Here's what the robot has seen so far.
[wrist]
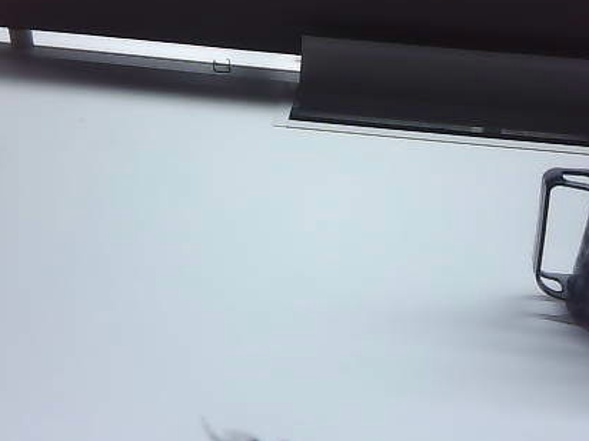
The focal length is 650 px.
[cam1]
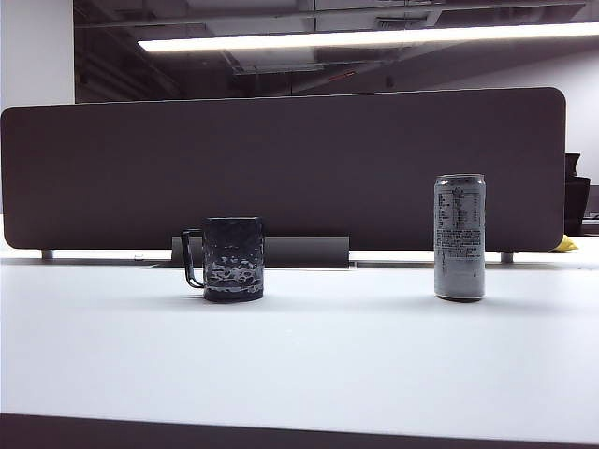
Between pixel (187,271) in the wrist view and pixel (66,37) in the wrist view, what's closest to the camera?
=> pixel (187,271) in the wrist view
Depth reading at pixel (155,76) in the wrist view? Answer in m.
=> 0.693
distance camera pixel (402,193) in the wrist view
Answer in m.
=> 0.497
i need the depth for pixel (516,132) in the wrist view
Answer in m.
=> 0.598
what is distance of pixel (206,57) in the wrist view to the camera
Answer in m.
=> 0.707
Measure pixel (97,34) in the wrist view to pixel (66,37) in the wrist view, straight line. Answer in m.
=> 0.041
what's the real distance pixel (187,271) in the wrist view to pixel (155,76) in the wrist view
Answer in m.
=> 0.358
